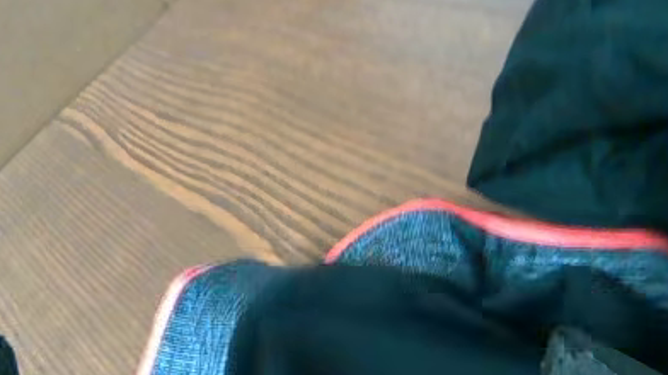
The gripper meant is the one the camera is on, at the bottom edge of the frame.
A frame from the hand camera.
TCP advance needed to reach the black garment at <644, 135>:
98 millimetres.
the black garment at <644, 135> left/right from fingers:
Right: 126 millimetres.
